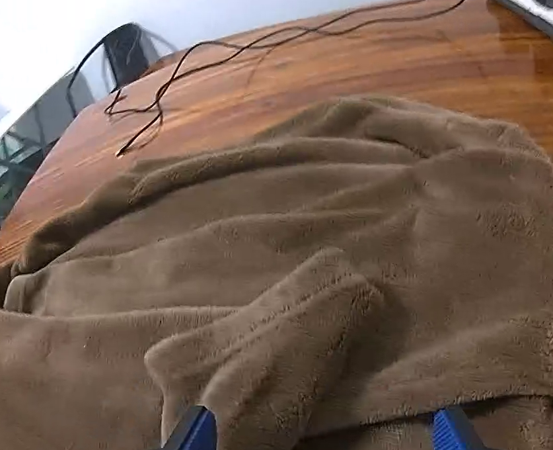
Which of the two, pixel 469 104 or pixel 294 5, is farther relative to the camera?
pixel 294 5

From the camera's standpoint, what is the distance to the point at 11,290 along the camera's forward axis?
325 millimetres

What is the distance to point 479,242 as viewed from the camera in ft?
0.633

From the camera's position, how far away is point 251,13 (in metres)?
1.968

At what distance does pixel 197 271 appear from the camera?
0.852 ft

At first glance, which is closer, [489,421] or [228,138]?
[489,421]

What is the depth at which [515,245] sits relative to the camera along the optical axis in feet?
0.599

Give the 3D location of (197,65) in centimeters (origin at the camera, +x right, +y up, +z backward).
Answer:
(-14.3, 28.8, -68.2)

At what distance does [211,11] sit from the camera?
6.489ft

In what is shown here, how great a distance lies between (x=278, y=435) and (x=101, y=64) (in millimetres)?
2585

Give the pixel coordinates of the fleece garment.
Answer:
(292, 263)

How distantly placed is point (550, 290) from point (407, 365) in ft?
0.262

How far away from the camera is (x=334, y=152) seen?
30.7 cm

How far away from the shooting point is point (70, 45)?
2.148 metres

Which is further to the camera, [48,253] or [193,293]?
[48,253]

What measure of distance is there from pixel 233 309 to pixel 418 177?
0.459 feet

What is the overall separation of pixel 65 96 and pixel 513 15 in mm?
2441

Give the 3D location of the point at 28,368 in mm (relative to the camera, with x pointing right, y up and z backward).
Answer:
(-190, -95, -252)
